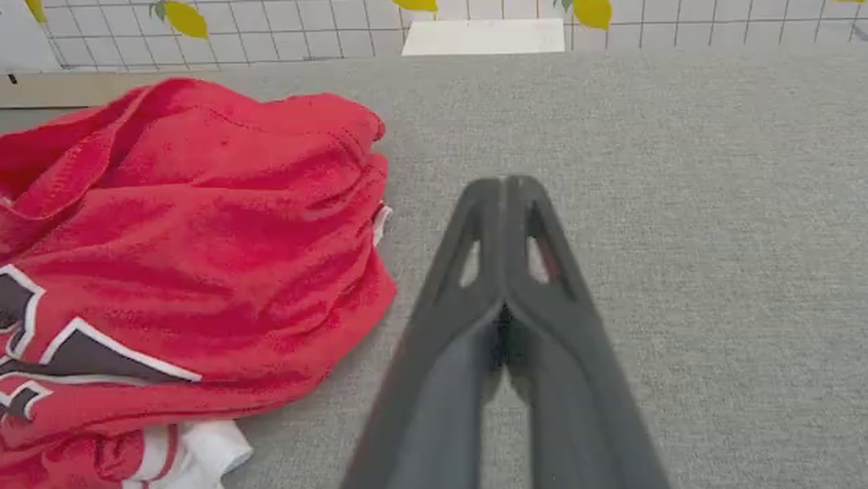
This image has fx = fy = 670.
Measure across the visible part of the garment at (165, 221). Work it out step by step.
Physical span ≈ 14.4 cm
Endpoints: (157, 83), (180, 476)
Apparent span = √((180 - 157)² + (476 - 83)²) = 394 px
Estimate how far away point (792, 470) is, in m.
0.208
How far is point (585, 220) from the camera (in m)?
0.303
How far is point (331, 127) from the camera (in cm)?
26.7
